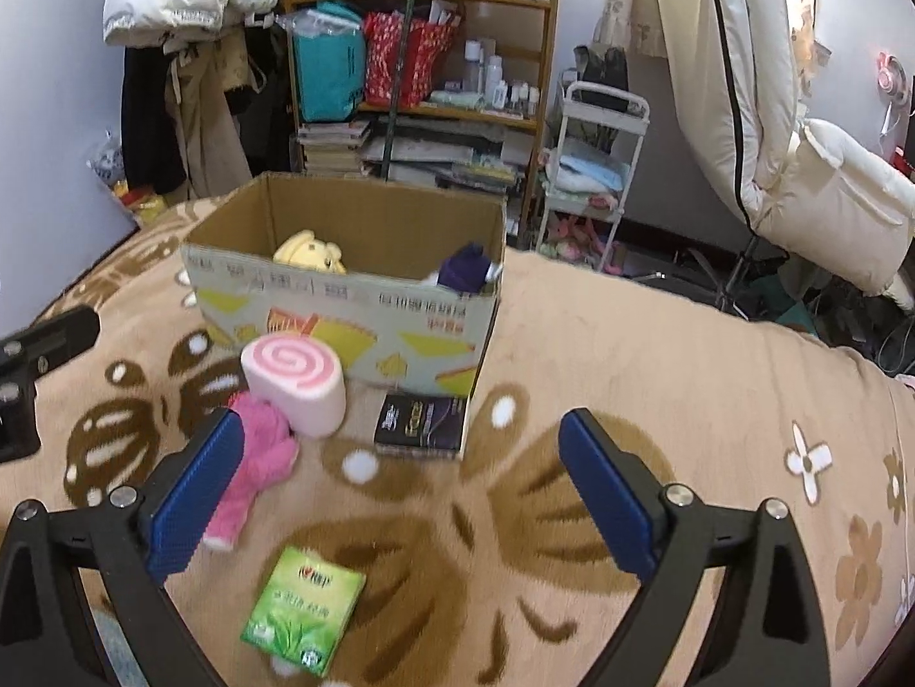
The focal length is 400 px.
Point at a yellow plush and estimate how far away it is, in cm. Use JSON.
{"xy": [305, 252], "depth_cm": 36.0}
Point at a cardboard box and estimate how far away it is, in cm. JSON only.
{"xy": [395, 330], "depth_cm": 27.2}
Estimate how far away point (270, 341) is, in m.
0.29
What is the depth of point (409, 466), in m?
0.28
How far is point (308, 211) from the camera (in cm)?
39.5
